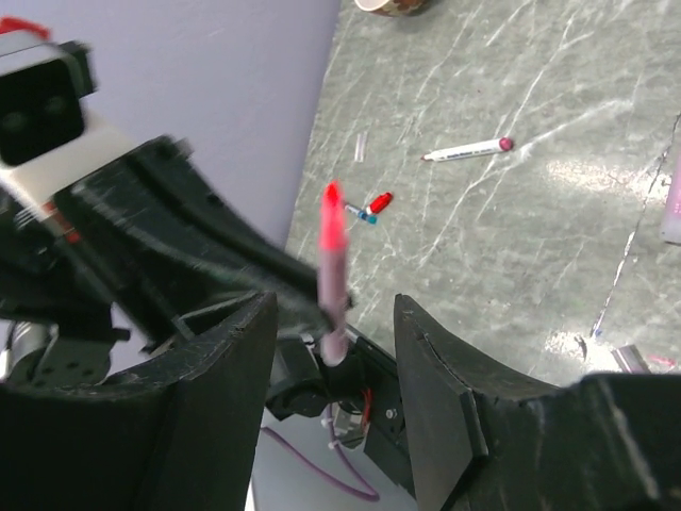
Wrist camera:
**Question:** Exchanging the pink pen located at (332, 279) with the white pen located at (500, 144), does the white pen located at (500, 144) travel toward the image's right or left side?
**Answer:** left

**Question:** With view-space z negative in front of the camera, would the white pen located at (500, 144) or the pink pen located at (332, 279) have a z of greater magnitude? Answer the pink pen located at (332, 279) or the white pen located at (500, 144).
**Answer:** the white pen

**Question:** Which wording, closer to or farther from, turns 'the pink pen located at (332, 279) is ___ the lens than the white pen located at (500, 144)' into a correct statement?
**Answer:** closer to

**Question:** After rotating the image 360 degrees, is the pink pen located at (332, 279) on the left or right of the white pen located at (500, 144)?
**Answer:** left

